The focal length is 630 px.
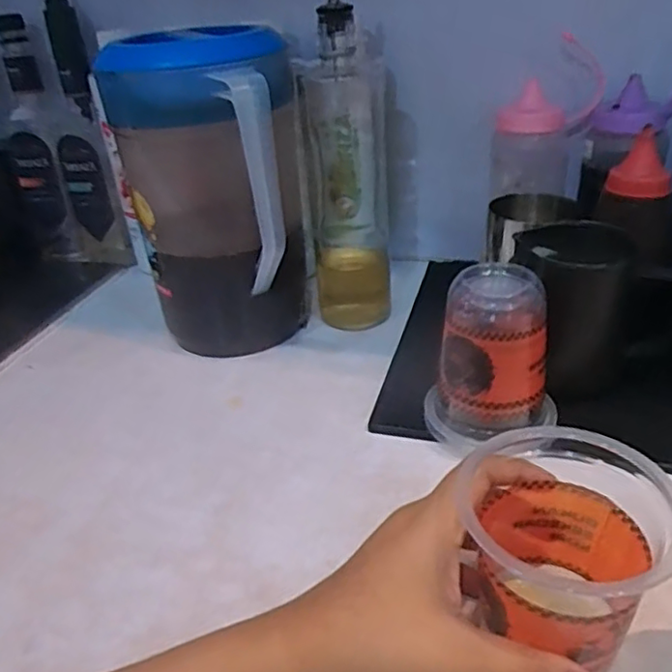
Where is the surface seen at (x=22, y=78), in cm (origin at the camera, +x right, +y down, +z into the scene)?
(-36.0, -29.5, 71.1)

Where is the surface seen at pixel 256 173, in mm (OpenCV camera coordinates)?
(-57, -116, 447)

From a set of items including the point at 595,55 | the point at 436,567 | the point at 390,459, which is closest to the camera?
the point at 436,567

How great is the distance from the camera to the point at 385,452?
1.502 feet

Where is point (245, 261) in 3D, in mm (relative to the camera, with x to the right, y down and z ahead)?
(-78, -64, 535)

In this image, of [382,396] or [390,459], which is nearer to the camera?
[390,459]

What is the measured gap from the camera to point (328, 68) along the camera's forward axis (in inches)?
20.32

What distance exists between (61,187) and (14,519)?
466 millimetres

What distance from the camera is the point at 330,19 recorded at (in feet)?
1.624

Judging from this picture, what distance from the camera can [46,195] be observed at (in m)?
0.776

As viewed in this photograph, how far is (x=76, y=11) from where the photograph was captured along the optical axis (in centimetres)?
67.6

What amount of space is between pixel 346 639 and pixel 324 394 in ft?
0.874

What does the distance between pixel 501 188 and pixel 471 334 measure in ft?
0.768

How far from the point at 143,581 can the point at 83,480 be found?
106 millimetres

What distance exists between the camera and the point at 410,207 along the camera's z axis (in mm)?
697

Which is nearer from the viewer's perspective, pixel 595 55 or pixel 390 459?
pixel 390 459

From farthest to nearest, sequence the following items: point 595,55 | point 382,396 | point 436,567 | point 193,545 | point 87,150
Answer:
point 87,150 → point 595,55 → point 382,396 → point 193,545 → point 436,567

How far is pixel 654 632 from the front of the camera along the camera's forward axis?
326 mm

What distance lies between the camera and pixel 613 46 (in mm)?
561

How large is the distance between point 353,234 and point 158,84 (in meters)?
0.246

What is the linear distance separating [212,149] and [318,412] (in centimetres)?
26.5

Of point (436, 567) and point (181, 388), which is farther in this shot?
point (181, 388)

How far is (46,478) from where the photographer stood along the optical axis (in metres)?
0.449
